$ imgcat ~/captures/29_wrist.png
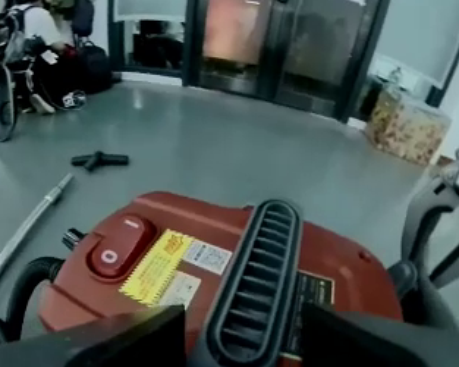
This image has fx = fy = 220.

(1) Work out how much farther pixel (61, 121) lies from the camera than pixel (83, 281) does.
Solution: Roughly 1.161 meters.
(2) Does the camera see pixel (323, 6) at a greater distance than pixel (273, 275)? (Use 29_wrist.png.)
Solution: Yep.
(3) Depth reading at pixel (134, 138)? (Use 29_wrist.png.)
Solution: About 1.181 meters from the camera.
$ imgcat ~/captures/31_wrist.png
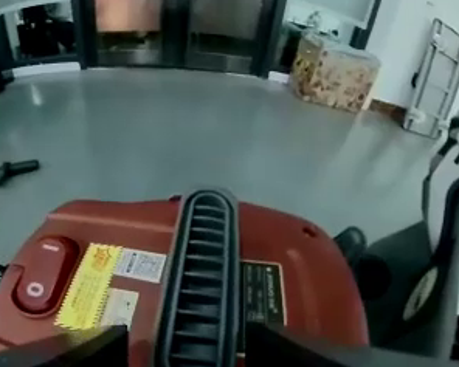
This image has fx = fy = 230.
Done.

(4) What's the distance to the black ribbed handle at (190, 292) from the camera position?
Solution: The black ribbed handle at (190, 292) sits about 0.087 meters away.
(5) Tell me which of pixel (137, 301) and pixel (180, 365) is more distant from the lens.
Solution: Pixel (137, 301) is further away.
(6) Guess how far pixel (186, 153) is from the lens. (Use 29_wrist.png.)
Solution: Maybe 1.124 meters.
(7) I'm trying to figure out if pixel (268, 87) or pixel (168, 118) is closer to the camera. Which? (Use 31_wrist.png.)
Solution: Should be pixel (168, 118).
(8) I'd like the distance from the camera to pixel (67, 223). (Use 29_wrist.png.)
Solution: Maybe 0.663 meters.
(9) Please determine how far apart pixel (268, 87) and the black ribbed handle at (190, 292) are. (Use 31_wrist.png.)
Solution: It comes to 2.127 meters.
